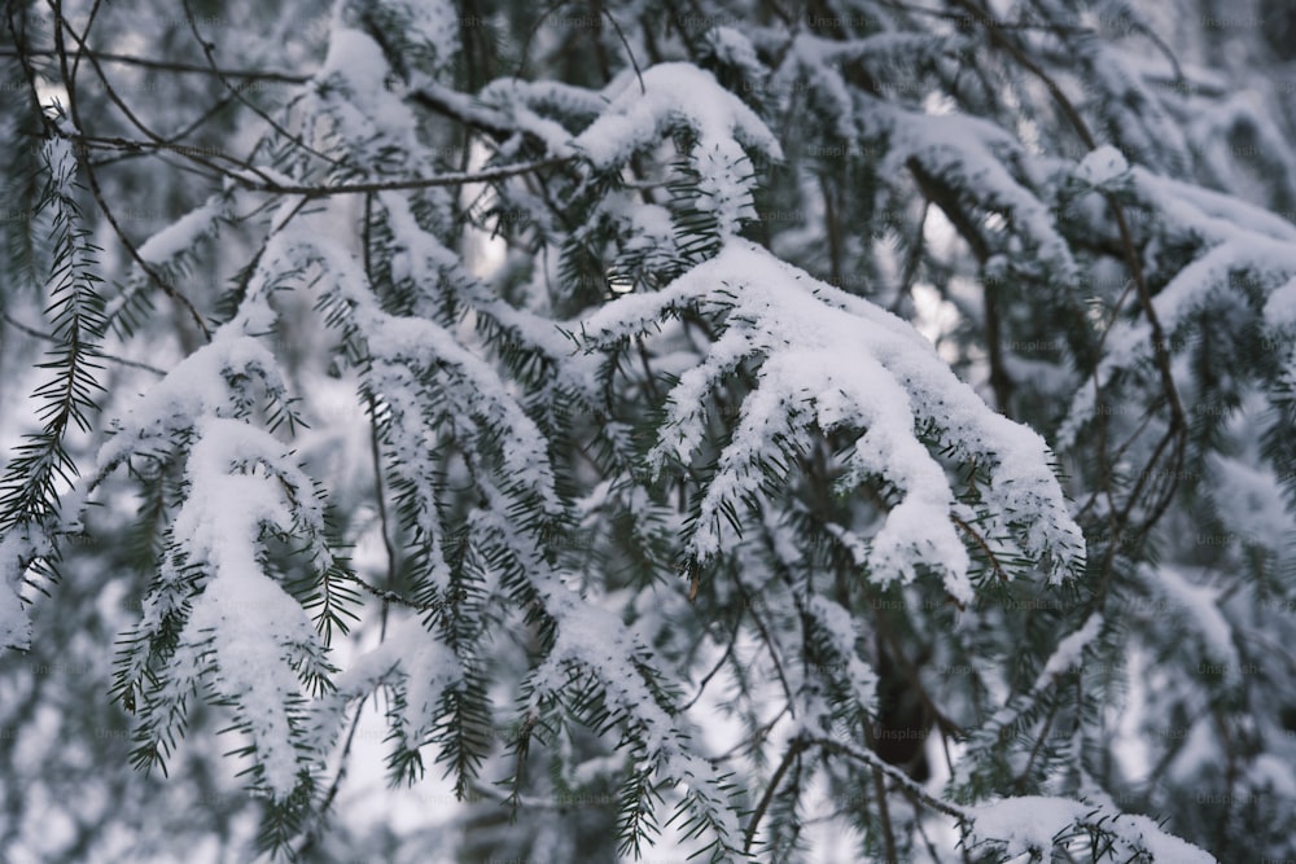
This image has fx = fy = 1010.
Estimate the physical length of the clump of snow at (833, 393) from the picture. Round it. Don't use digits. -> Thirty-two centimetres.
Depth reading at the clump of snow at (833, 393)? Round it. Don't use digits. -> Sixty centimetres.
